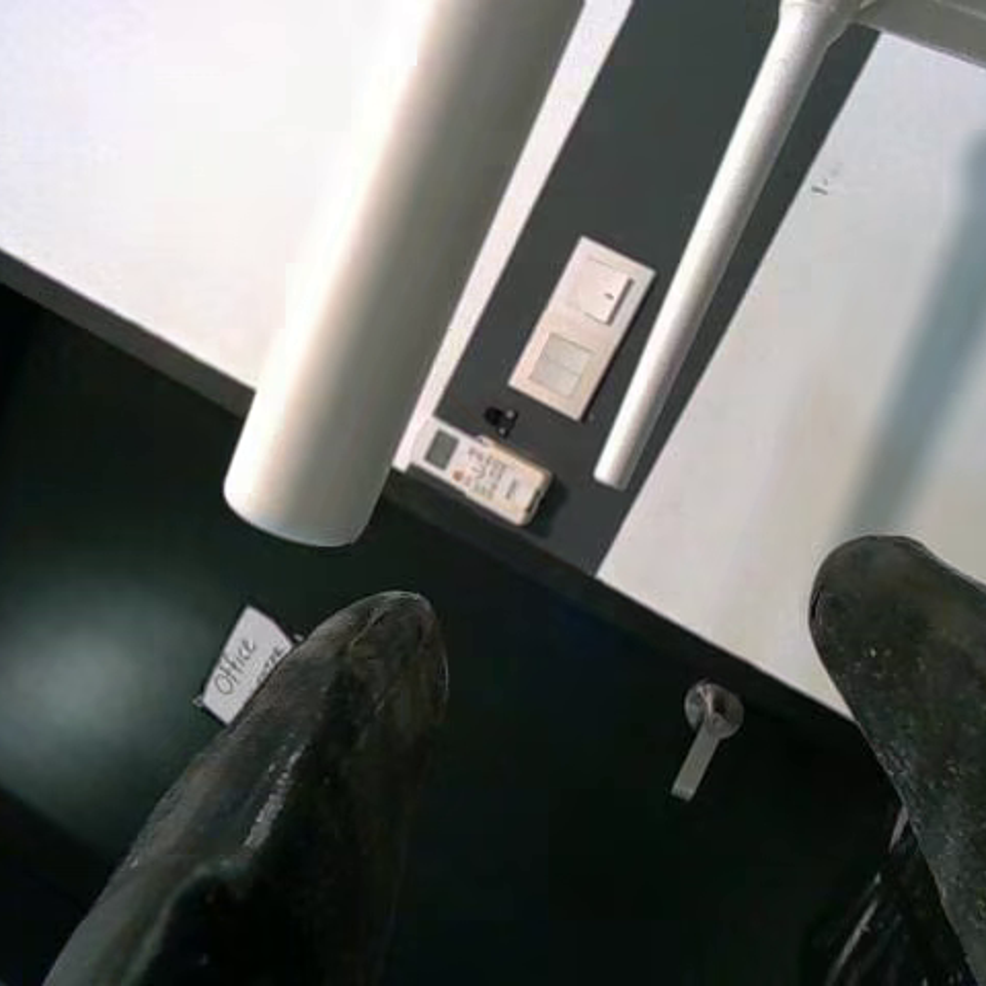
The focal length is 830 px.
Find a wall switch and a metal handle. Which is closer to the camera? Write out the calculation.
Wall switch: pixel (600, 288), depth ≈ 76.8 cm
Metal handle: pixel (715, 709), depth ≈ 85.1 cm
Compare the depths: 76.8 < 85.1
Closer to the camera: wall switch
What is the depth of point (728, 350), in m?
0.753
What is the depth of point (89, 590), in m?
0.961
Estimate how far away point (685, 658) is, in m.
0.844
